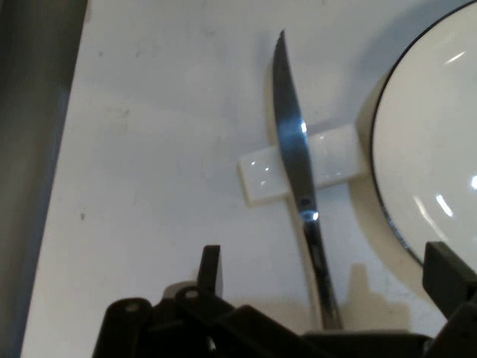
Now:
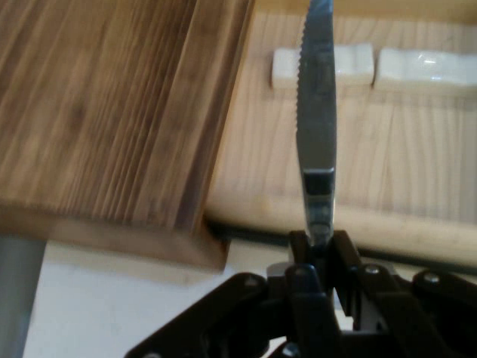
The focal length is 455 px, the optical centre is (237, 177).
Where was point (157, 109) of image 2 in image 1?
out of view
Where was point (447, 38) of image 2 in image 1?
out of view
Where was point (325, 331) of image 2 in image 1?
on the gripper
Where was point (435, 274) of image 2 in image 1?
on the gripper
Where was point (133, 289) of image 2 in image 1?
out of view
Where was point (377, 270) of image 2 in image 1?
on the gripper
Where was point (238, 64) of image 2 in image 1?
out of view
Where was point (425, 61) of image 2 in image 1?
out of view
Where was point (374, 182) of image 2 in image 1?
out of view
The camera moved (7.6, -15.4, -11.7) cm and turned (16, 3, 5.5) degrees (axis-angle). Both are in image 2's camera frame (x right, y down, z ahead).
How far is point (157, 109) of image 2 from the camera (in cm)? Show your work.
In image 1: out of view, so can't triangulate
Depth by eye: about 38.3 cm
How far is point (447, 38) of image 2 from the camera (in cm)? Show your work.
In image 1: out of view, so can't triangulate
Depth by eye: about 49.9 cm
